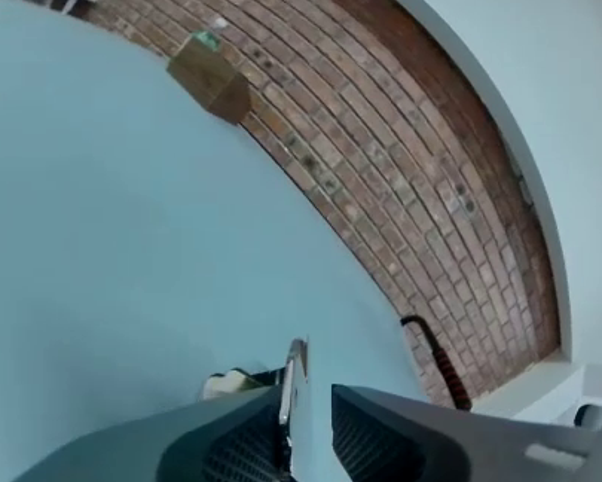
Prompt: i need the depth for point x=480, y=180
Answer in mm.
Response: Approximately 650mm.

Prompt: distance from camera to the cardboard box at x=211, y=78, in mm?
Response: The camera is 453mm from the cardboard box at x=211, y=78.

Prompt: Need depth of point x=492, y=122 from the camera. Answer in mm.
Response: Its depth is about 584mm.

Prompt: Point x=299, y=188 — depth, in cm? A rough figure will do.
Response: Roughly 75cm from the viewpoint.

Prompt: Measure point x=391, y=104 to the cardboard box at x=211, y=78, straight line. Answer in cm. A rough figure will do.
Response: It comes to 52cm.

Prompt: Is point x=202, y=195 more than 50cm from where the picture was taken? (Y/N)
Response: N

